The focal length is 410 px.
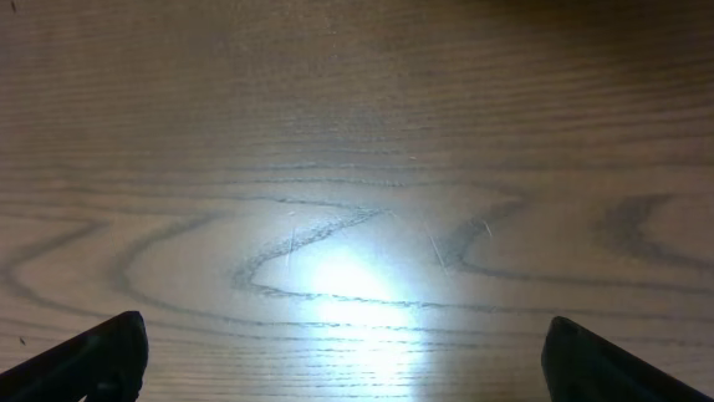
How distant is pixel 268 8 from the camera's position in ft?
0.752

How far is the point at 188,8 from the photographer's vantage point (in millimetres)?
234

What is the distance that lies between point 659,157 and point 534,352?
0.137 m

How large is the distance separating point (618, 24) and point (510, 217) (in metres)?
0.115

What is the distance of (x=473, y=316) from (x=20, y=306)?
0.337 m

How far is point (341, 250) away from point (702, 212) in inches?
8.12

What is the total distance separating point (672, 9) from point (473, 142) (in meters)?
0.116

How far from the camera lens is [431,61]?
226 mm

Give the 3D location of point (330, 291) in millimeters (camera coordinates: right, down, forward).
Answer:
(-18, 60, 267)

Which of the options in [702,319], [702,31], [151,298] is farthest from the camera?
[151,298]

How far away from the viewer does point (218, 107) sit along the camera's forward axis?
9.70 inches

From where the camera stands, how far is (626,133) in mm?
224

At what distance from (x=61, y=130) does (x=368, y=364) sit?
26.1 cm

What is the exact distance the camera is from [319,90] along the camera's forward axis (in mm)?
237

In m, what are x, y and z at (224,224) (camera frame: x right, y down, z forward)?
(-0.088, 0.016, 0.265)

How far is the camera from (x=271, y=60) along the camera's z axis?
23.6 cm

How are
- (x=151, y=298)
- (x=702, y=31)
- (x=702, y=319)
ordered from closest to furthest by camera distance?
(x=702, y=31), (x=702, y=319), (x=151, y=298)

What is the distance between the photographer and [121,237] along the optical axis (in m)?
0.276

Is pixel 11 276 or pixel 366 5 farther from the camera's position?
pixel 11 276

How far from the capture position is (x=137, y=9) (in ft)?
0.779

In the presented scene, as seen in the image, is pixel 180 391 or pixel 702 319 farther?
pixel 180 391

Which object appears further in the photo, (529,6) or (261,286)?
(261,286)

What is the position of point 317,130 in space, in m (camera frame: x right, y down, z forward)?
(-0.024, -0.043, 0.243)
